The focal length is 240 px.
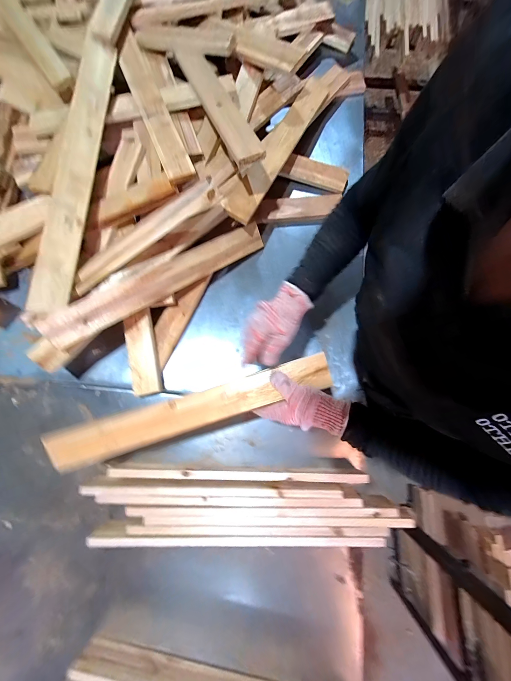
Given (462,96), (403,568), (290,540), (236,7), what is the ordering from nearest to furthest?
1. (462,96)
2. (290,540)
3. (236,7)
4. (403,568)

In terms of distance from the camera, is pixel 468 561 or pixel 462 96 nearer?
pixel 462 96

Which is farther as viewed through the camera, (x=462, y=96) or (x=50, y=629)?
(x=50, y=629)

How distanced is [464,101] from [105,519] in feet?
2.567

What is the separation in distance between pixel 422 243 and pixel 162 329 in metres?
0.509

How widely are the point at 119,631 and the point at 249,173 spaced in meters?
0.994

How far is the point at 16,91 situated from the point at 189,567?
1166 mm

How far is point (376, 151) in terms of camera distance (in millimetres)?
1550

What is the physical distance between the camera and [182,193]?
54.1cm

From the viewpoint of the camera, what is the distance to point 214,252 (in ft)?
1.842

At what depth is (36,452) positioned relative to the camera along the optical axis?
539 mm

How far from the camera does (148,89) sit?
61.0 centimetres

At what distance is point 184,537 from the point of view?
17.60 inches

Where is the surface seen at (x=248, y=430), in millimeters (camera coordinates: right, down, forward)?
(-13, 202, 535)

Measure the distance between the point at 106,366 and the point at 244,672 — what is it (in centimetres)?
66.7

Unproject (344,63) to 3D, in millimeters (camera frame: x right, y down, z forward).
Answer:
(272, -831, 744)

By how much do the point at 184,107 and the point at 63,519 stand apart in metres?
0.974

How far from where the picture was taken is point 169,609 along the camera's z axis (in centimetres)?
47.5

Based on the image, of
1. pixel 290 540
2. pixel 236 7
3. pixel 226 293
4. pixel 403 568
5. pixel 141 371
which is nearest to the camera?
pixel 290 540

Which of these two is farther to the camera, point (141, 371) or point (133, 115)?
point (133, 115)

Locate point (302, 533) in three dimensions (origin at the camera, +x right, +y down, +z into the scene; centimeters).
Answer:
(8.7, 35.5, 43.3)

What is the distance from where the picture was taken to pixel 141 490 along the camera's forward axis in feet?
1.525

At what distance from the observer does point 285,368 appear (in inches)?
15.92
